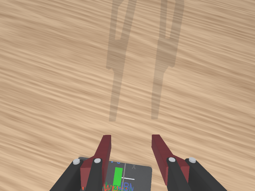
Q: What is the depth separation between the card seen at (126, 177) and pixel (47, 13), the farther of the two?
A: approx. 57 millimetres
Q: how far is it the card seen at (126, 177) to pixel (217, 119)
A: approx. 133 millimetres
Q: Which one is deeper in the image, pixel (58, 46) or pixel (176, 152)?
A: pixel (58, 46)
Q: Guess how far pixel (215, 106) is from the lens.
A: approx. 174 millimetres
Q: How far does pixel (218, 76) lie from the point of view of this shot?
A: approx. 186 millimetres
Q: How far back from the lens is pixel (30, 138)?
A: approx. 154 millimetres
